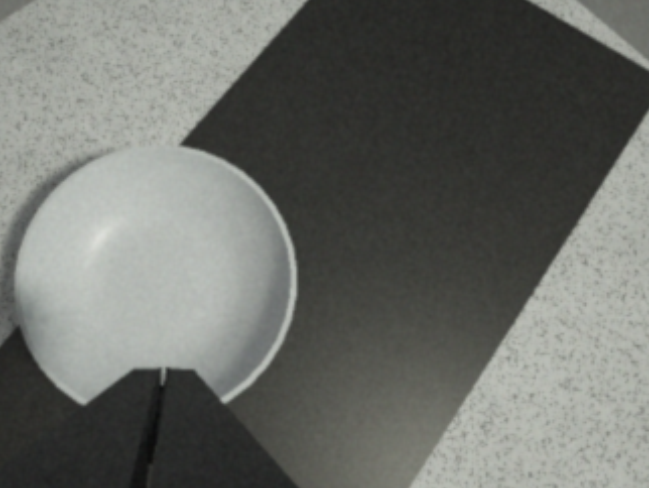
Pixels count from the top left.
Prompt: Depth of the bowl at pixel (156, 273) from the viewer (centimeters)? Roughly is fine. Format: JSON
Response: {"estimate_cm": 31}

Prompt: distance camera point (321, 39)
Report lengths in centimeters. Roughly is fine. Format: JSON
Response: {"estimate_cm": 38}

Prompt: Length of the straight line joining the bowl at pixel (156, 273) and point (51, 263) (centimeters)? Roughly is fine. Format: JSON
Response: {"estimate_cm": 6}

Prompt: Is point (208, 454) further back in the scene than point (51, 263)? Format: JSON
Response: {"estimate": false}

